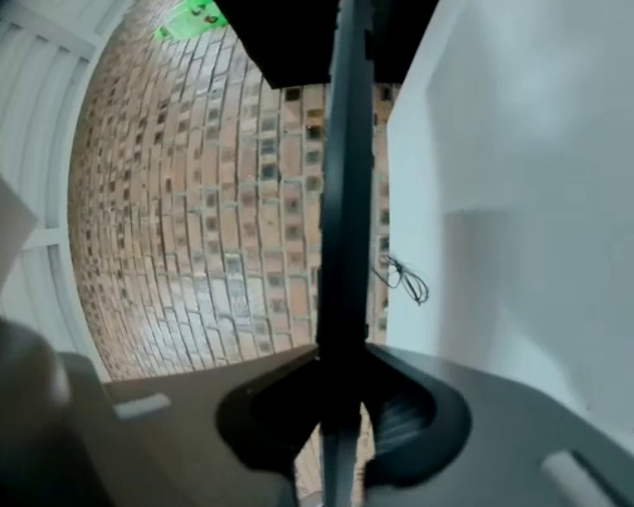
[request] At what distance from the camera does the surface at 191,112 appear, in mm?
[reply] Depth: 476 mm.
[request] Tell me the distance from the viewpoint to the surface at 185,336. Give it in mm.
[reply] I'd say 599 mm.
[request] Looking at this photo, is the surface at 469,297 farther from the camera than the surface at 237,341? Write 1 for yes and 0 for no.
[reply] 0
[request] Can you tell how far the surface at 252,199 is from the camera, in mm?
[reply] I'd estimate 486 mm.
[request] Which lies at the greater depth: the surface at 469,323 or the surface at 501,310?
[reply] I think the surface at 469,323.
